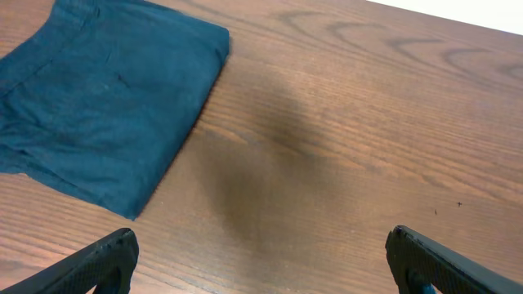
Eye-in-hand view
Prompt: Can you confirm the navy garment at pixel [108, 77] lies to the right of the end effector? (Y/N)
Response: N

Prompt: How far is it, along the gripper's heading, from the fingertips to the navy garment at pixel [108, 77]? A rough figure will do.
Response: 26 cm

